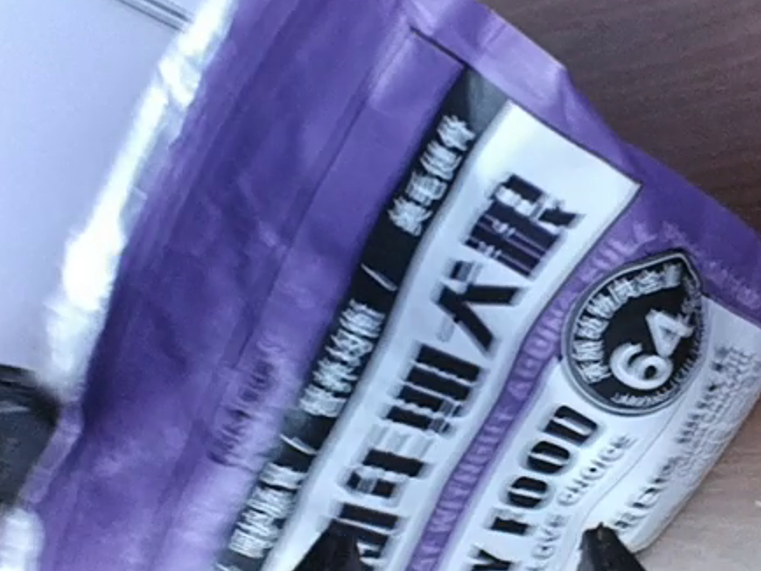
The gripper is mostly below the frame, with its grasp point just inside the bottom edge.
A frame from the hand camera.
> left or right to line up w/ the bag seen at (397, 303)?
Left.
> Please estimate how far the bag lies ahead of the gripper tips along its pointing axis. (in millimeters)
70 mm.
